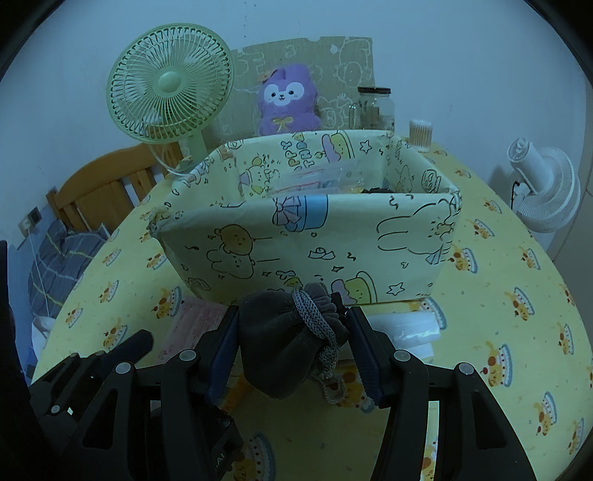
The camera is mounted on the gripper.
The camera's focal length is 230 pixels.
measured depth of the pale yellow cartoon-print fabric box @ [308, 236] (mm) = 125
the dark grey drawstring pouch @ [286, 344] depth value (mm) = 96
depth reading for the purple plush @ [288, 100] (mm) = 403
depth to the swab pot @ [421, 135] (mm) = 399
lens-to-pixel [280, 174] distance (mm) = 248
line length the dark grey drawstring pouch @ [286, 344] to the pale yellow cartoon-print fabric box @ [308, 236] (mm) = 59
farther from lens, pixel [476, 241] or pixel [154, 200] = pixel [154, 200]
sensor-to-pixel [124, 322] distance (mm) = 185
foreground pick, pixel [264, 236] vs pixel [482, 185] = pixel [264, 236]
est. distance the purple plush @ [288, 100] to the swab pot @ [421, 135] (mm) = 300
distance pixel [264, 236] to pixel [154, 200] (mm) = 404
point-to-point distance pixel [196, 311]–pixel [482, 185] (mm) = 469
